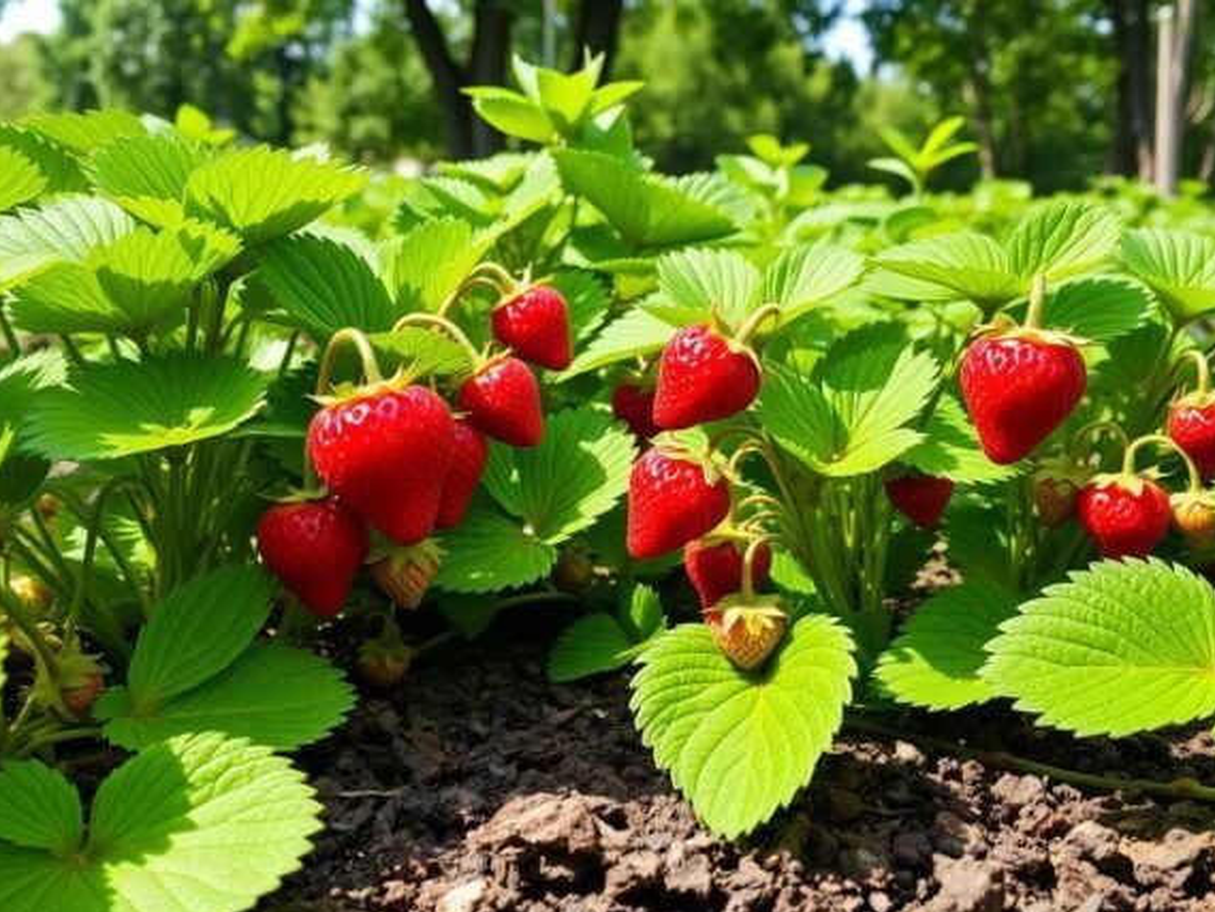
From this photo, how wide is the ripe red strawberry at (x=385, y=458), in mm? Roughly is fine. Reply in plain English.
The estimated width of the ripe red strawberry at (x=385, y=458) is 40mm.
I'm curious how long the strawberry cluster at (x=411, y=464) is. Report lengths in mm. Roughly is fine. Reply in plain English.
A ruler laid along the strawberry cluster at (x=411, y=464) would read about 108mm.
